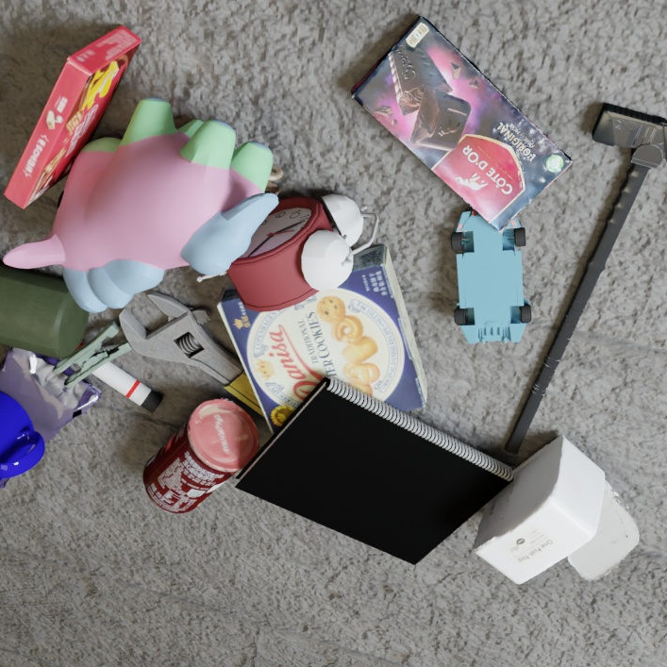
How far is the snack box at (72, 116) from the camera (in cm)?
65.5
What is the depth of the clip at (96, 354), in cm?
81.5
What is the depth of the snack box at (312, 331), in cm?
73.9
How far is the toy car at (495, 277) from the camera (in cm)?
68.5
